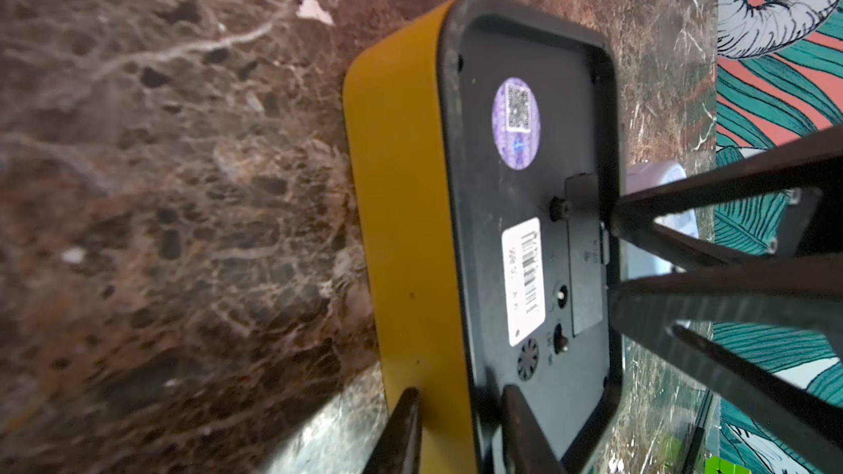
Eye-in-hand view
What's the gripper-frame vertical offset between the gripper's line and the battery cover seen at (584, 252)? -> Should be 0.02m up.
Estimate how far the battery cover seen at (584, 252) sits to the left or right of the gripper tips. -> It's 0.05m right.
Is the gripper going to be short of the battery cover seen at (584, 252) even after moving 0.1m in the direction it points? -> no
